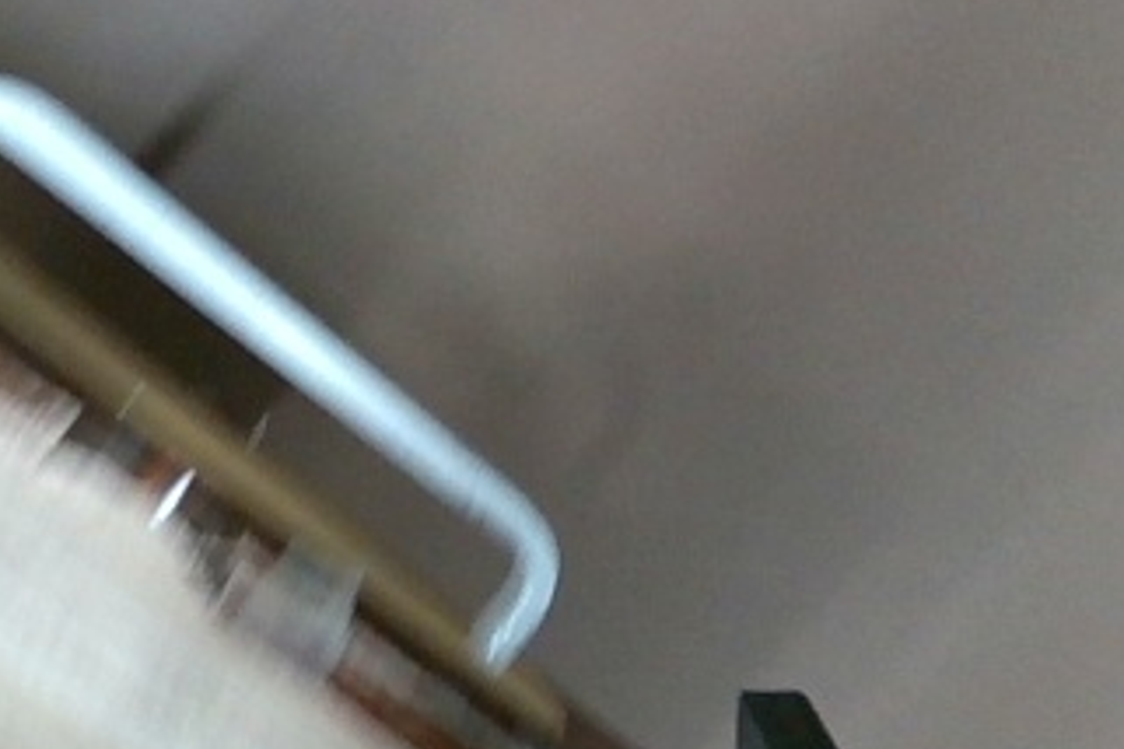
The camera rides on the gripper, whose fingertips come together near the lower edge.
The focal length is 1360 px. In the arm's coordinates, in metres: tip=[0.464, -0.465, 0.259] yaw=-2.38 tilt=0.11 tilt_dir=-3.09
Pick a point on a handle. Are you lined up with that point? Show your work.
Handle: at (5, 113)
Spot straight below the gripper: (324, 348)
Error right in the image ≈ -0.071 m
Error up in the image ≈ 0.063 m
Image right, in the arm's axes = (cos(yaw), sin(yaw)) = (cos(-2.38), sin(-2.38)) = (-0.724, -0.690)
Image up, in the arm's axes = (-sin(yaw), cos(yaw)) = (0.690, -0.724)
Move = error right × image right + error up × image up = -0.071 × (-0.724, -0.690) + 0.063 × (0.690, -0.724) = (0.095, 0.003) m
Goal = tip + move = (0.464, -0.465) + (0.095, 0.003) = (0.559, -0.462) m
Length of the move = √(0.095² + 0.003²) = 0.095 m
Lined up (within 0.02 m)? 0.095 ≥ 0.02, so no
